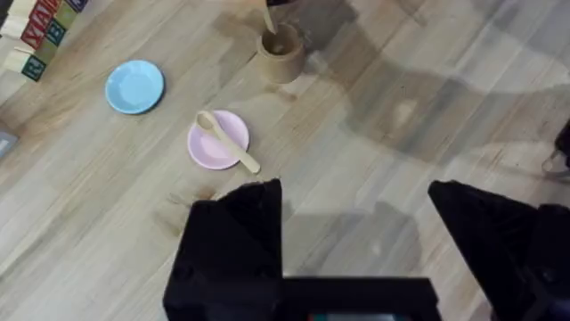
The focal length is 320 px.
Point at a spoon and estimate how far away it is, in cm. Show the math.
Pixel: (207, 121)
Edges: (198, 113), (257, 172)
Span in pixels = sqrt((257 - 198)^2 + (172 - 113)^2) = 83 px
True span: about 11.2 cm
Depth = focal length * true span / span in pixels = 320 * 11.2 / 83 = 43.2 cm
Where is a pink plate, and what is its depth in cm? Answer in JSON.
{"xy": [210, 155], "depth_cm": 41.8}
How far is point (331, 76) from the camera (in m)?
0.444
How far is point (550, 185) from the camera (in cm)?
39.8
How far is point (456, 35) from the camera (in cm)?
45.2
